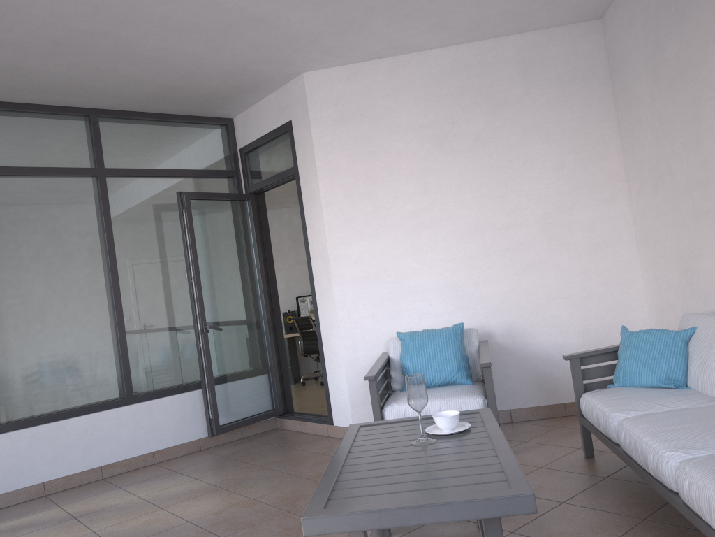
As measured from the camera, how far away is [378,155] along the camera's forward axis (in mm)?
4801

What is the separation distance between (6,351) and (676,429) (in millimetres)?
4278

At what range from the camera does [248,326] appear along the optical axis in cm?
545

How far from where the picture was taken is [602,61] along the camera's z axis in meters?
4.63

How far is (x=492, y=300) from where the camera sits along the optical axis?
15.4ft

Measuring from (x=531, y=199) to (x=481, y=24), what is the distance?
132 centimetres

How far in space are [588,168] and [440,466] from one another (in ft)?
10.3

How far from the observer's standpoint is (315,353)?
885cm

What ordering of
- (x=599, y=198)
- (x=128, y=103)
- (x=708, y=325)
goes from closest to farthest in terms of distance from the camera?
(x=708, y=325)
(x=599, y=198)
(x=128, y=103)

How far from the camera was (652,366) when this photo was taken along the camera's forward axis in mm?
3271

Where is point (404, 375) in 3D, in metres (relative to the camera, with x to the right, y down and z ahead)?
(0.33, 0.74, 4.30)

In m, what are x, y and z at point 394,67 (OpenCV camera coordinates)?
(0.29, -1.56, 4.80)

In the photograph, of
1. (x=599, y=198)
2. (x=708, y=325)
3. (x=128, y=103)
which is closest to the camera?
(x=708, y=325)

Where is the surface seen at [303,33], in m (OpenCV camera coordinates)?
(-0.36, -1.58, 4.15)

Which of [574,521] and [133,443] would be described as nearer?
[574,521]

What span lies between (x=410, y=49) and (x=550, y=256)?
1888 mm

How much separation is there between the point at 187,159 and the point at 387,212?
1956 mm

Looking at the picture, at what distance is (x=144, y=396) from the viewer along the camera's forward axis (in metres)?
4.99

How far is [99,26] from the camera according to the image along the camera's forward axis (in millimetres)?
3668

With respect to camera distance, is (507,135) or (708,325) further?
(507,135)

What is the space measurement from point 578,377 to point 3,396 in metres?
3.89

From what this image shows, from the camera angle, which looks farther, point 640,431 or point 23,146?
point 23,146

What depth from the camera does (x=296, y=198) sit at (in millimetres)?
9071
